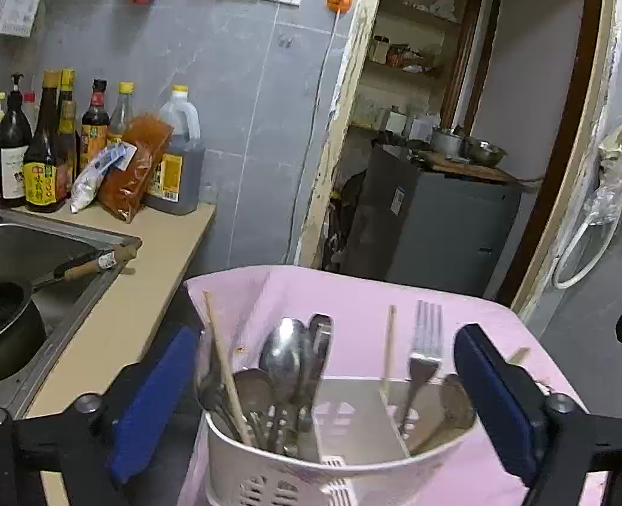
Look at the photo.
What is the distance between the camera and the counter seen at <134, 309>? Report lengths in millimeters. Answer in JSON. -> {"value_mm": 428}
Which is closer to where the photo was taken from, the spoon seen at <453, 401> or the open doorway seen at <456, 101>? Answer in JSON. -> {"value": "spoon"}
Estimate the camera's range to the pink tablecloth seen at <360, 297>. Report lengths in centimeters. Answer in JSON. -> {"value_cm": 55.1}
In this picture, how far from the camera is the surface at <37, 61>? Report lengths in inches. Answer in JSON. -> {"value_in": 24.0}
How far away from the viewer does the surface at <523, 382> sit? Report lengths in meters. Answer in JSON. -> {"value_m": 0.077}
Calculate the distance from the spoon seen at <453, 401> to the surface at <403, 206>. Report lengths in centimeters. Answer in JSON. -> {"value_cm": 109.9}
